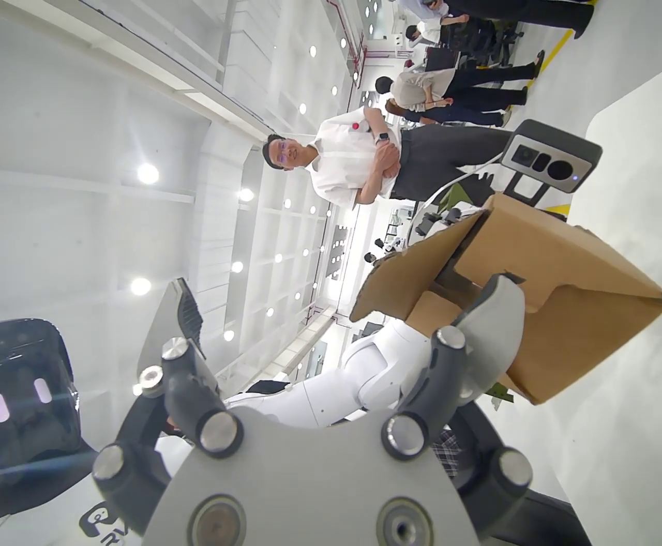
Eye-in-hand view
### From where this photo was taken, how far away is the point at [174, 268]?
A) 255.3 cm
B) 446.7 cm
B

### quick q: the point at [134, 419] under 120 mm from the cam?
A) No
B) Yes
B

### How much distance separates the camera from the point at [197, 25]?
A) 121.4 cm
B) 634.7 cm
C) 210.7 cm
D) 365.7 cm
D

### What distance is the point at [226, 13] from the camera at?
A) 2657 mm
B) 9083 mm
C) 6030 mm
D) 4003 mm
D

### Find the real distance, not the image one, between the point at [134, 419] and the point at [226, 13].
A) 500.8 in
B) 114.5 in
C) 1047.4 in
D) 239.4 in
D

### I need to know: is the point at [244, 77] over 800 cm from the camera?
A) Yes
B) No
B

